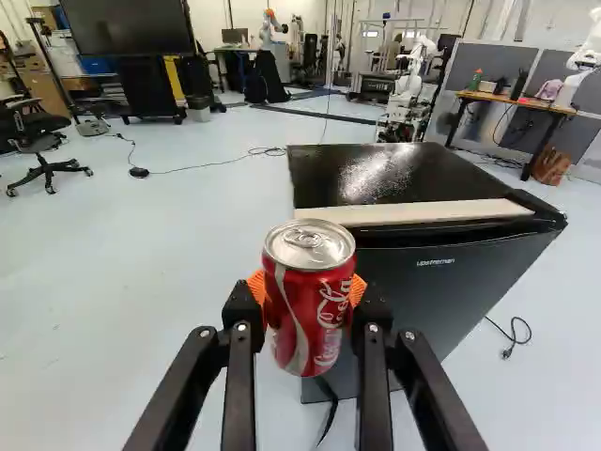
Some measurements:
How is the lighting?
Bright and fairly even.

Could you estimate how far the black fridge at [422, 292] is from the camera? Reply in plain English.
The camera is 44.3 cm from the black fridge at [422, 292].

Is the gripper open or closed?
The gripper is closed around a can.

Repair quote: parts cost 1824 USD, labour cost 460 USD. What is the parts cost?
1824 USD

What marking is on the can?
The red can has white script lettering and a white curved stripe.

